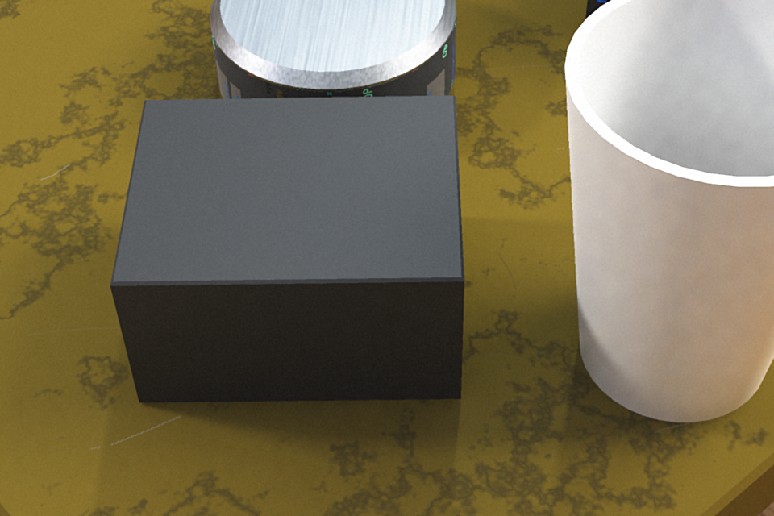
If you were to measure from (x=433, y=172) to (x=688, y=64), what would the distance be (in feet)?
0.249

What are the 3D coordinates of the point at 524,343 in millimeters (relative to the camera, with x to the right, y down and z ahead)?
(41, 26, 417)

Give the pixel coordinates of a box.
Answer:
[293, 251]

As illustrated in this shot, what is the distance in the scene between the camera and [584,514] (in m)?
0.376

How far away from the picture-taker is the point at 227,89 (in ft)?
1.569

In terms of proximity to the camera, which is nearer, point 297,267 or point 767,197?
point 767,197

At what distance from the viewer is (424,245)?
0.374m

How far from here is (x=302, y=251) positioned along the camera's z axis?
373 millimetres

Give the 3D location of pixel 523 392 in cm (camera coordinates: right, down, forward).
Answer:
(4.0, 3.9, 40.5)

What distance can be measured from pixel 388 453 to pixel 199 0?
0.225m

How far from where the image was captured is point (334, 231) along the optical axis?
0.378 m

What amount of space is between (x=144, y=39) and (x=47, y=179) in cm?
7.9

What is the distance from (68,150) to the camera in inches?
18.91

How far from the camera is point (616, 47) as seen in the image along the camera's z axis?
36.6 cm

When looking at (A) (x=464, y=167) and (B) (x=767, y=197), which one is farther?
(A) (x=464, y=167)

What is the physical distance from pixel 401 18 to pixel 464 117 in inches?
1.68

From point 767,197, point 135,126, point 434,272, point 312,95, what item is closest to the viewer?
point 767,197

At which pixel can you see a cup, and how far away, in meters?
(667, 222), 0.329 meters

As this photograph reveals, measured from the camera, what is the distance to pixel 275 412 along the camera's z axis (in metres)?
0.402
